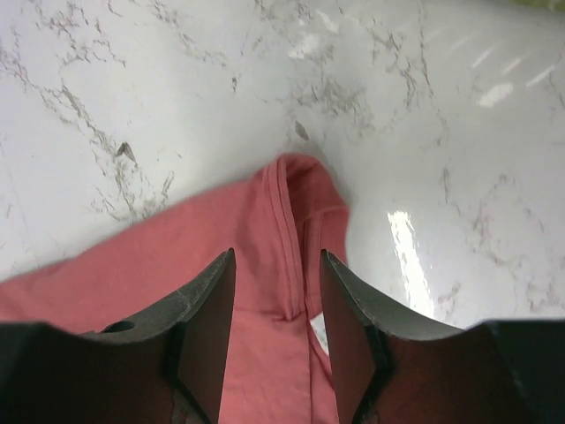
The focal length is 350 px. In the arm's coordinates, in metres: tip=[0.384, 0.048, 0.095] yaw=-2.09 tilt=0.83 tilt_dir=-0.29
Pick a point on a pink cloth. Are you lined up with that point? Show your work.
Pink cloth: at (277, 216)
Where the gripper would land if lowered straight down: (304, 238)
Gap right in the image ≈ -0.012 m
Gap up in the image ≈ 0.015 m
Image right, in the arm's axes = (cos(yaw), sin(yaw)) = (cos(-2.09), sin(-2.09)) = (-0.496, -0.868)
Image up, in the arm's axes = (-sin(yaw), cos(yaw)) = (0.868, -0.496)
Move = gap right × image right + gap up × image up = -0.012 × (-0.496, -0.868) + 0.015 × (0.868, -0.496) = (0.019, 0.003) m
Target = tip + move = (0.384, 0.048) + (0.019, 0.003) = (0.403, 0.051) m
Distance to move = √(0.019² + 0.003²) = 0.019 m
Lined up (within 0.02 m)? 0.019 < 0.02, so yes
